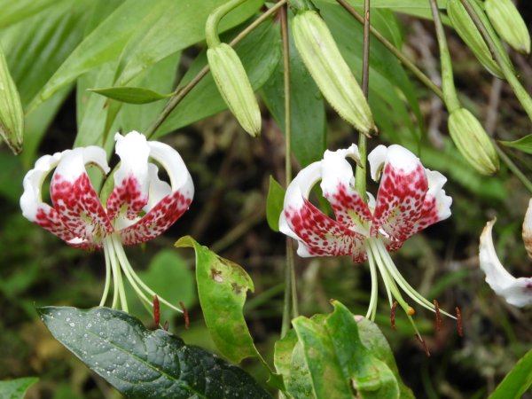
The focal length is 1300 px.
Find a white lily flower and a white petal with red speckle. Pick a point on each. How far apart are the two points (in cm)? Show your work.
White lily flower: pixel (121, 207), depth ≈ 49.8 cm
White petal with red speckle: pixel (129, 176), depth ≈ 48.4 cm
Offset across the image ≈ 1.3 cm
Depth offset = 49.8 - 48.4 = 1.4 cm
Total distance = √(offset across the image² + depth offset²) = √(1.3² + 1.4²) = 1.9 cm
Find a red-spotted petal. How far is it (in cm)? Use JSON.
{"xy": [166, 200], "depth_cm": 50.1}
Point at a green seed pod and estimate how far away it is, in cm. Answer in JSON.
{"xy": [331, 70], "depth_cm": 46.1}
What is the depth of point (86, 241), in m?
0.513
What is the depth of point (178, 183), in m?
0.495
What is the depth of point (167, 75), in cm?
58.2
